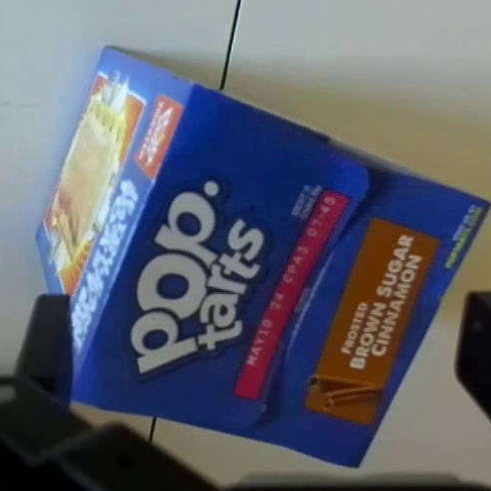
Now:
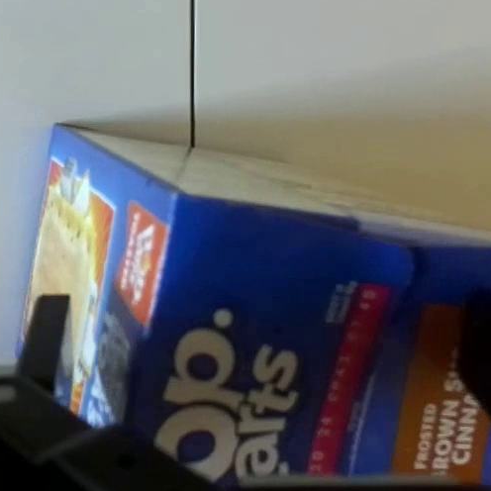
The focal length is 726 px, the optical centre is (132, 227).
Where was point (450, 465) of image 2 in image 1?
[369, 355]
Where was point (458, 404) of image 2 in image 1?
[385, 307]
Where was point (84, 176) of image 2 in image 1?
[124, 82]
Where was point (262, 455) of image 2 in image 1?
[223, 310]
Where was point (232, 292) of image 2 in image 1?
[222, 171]
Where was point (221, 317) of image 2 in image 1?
[210, 187]
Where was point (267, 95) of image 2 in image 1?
[294, 61]
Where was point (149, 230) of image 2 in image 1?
[169, 111]
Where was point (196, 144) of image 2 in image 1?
[224, 90]
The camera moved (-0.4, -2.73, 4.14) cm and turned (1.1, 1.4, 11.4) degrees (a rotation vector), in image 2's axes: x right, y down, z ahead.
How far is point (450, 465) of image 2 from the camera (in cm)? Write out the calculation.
Match in image 1: (369, 355)
Lens distortion: small
Corrected for the turn = (369, 355) rotated by (-1.1, -1.4, -11.4) degrees = (372, 321)
Parallax in y = 321 - 465 = -144 px
Pixels from centre = 321 - 227 = 94 px
Depth = (focal length · move down - pixels from centre · move ahead) / parallax = (726 · (-2.73) - 94 · 4.14) / (-144) = (-1981.98 - 389.16) / (-144) = -2371.14 / (-144) = 16.5 cm
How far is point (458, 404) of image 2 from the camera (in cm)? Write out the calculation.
Match in image 1: (385, 307)
Lens distortion: small
Corrected for the turn = (385, 307) rotated by (-1.1, -1.4, -11.4) degrees = (378, 271)
Parallax in y = 271 - 404 = -133 px
Pixels from centre = 271 - 227 = 44 px
Depth = (focal length · move down - pixels from centre · move ahead) / parallax = (726 · (-2.73) - 44 · 4.14) / (-133) = (-1981.98 - 182.16) / (-133) = -2164.14 / (-133) = 16.3 cm
